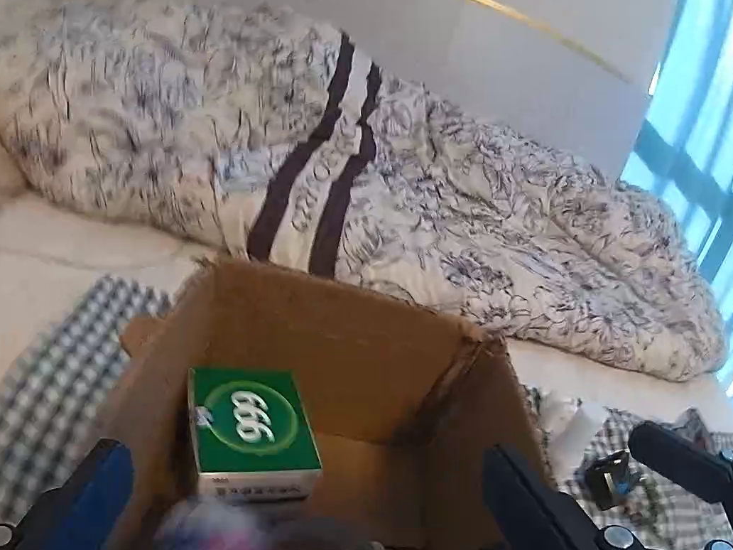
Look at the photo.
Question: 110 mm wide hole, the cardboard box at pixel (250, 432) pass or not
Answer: yes

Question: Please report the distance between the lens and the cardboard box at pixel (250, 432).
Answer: About 264 mm from the camera.

